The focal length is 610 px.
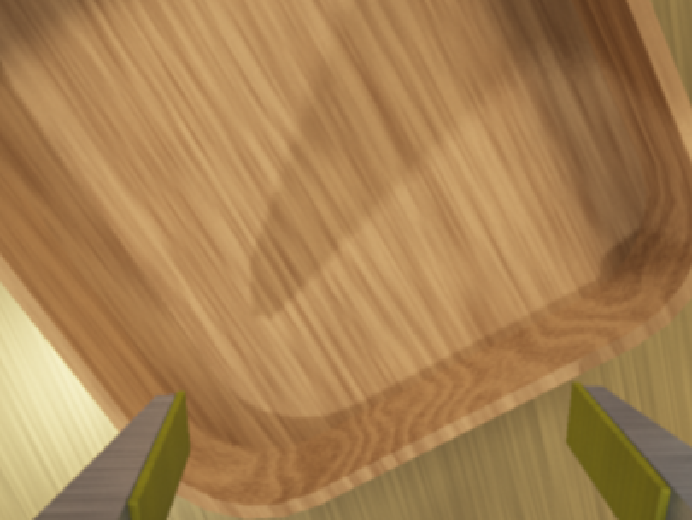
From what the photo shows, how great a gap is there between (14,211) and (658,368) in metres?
0.153

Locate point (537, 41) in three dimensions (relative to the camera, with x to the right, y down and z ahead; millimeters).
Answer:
(39, -45, 125)

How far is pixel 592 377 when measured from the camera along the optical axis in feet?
0.499

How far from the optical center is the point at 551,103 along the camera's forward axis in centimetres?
12.9

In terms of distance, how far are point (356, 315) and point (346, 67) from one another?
0.181 feet

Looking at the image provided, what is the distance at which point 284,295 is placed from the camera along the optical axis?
5.46 inches

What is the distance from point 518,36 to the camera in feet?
0.409

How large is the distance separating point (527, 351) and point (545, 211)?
0.031 m

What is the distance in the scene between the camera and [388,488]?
0.522 feet

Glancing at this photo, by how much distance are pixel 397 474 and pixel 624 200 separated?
8.7cm

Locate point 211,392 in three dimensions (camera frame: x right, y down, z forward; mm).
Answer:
(-33, 32, 145)

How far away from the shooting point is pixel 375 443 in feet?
0.440

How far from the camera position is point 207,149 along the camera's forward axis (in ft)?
0.421

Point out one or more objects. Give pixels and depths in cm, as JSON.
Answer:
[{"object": "tray", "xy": [308, 175], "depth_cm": 13.1}]

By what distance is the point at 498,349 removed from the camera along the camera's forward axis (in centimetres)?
14.2
